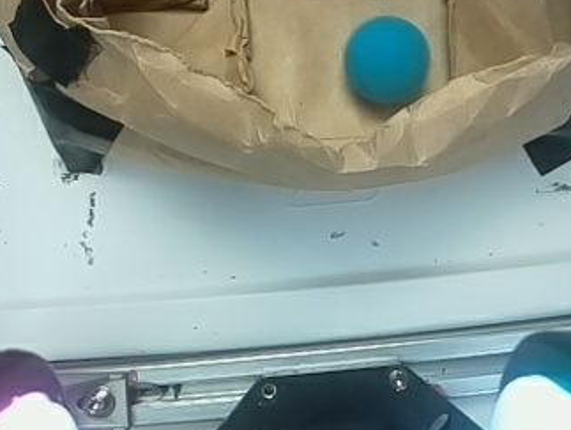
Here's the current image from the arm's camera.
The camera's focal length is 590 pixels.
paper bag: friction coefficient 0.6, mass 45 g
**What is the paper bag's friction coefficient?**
It is 0.6.

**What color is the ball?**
The ball is blue.

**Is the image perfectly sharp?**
No, it looks somewhat soft and grainy.

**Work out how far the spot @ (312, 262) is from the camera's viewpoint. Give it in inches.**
Approx. 11.8 in.

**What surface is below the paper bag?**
A white, marked surface.

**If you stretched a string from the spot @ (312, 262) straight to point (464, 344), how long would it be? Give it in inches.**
Approx. 3.4 in.

